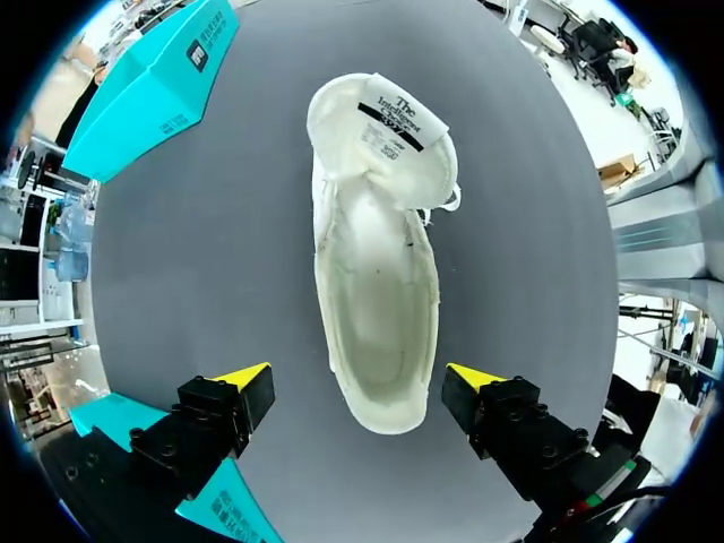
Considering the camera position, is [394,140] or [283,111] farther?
[283,111]

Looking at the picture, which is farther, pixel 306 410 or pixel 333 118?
pixel 306 410

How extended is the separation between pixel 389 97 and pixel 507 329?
0.844ft

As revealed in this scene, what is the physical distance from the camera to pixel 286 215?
23.7cm

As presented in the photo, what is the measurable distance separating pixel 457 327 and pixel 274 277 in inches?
7.75

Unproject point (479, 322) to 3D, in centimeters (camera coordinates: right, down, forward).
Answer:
(12.8, 4.9, 23.2)

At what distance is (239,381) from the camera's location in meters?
0.08

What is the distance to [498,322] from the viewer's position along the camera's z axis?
231mm

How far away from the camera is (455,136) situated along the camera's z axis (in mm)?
237

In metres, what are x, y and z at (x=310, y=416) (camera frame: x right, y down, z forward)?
(-0.055, 0.155, 0.230)

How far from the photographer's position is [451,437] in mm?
228

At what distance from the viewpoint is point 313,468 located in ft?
0.75

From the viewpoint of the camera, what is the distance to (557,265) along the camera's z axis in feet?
0.76

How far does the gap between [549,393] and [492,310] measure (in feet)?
0.57

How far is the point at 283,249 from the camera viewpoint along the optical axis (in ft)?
0.77

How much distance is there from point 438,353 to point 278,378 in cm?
17.2
